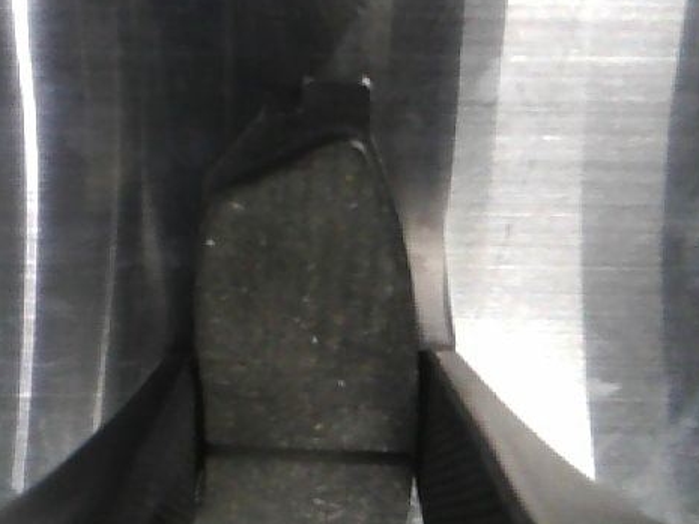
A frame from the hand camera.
Estimate how far from the lens the spot at pixel (420,66) is. Answer: 110 millimeters.
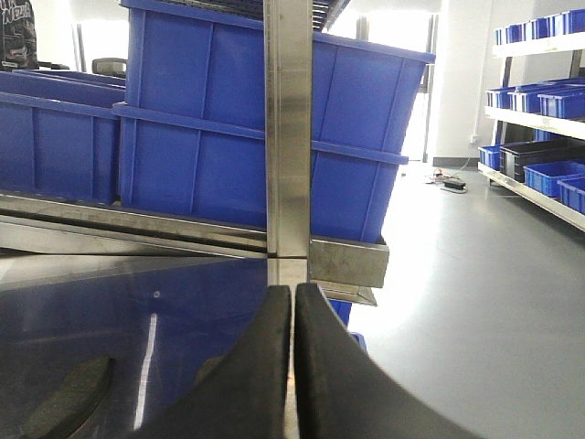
Estimate how far from the lens the spot at pixel (442,338) is. Answer: 1947 millimeters.
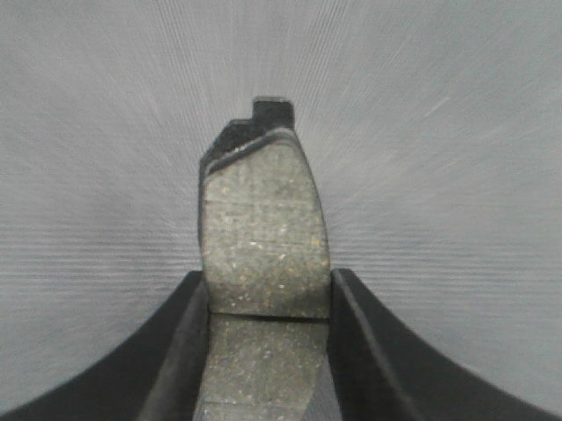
Estimate how far from the lens the spot at pixel (506,316) is. Answer: 179 millimeters.
